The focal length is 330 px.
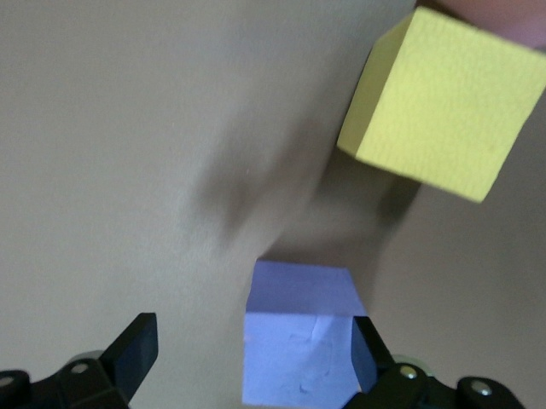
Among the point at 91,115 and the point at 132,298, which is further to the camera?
the point at 132,298

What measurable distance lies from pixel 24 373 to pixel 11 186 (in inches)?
6.42

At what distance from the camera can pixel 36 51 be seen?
0.632 feet

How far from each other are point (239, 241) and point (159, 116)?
93mm

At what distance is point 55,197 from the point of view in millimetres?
216

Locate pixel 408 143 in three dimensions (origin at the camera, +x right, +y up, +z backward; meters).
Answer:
(0.055, 0.027, -0.136)

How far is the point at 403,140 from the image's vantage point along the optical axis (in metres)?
0.14

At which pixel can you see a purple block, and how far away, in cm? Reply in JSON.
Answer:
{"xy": [299, 340], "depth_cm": 17.0}

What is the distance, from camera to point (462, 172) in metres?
0.14

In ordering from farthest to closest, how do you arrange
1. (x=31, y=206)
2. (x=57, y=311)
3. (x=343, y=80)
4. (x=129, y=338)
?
(x=57, y=311)
(x=31, y=206)
(x=343, y=80)
(x=129, y=338)

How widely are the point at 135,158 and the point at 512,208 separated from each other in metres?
0.24

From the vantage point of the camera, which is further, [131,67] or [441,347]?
[441,347]

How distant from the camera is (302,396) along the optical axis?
180mm

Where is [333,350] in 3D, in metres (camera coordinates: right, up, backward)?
(0.030, -0.074, -0.171)

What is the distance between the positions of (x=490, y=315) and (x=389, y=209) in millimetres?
107

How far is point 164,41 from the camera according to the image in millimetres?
188

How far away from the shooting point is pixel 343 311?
0.17 meters

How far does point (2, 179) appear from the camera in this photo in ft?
0.70
